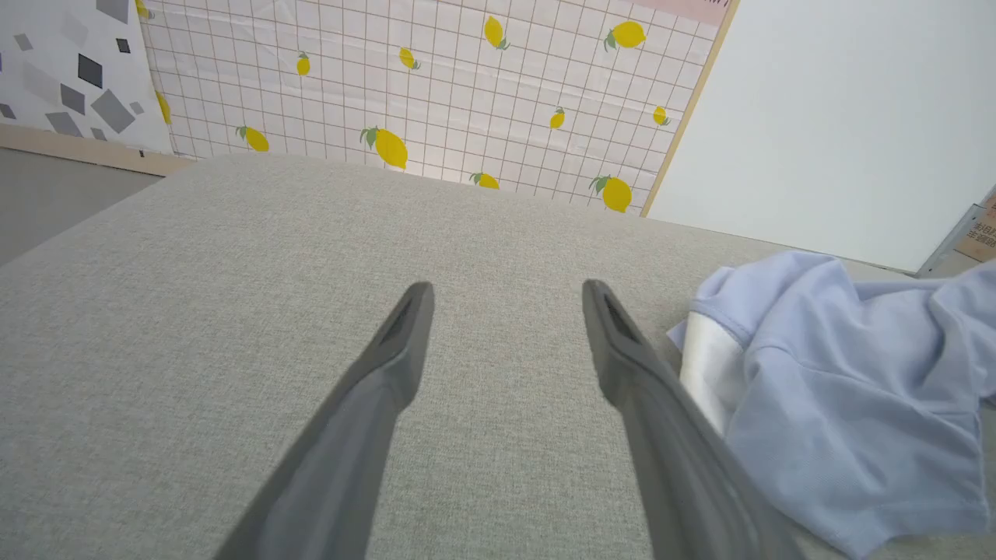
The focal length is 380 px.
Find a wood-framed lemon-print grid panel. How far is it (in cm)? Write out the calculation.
Location: (405, 85)
Edge pixels: (170, 107), (691, 107)
Span in the image = 691 - 170 = 521 px
Real span: about 124.3 cm
Distance from the camera = focal length * real span / span in the image = 380 * 124.3 / 521 = 90.7 cm
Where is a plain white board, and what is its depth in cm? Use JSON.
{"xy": [839, 117], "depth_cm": 97.7}
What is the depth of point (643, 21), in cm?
77.7
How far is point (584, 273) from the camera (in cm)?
32.8
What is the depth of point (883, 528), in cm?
17.9
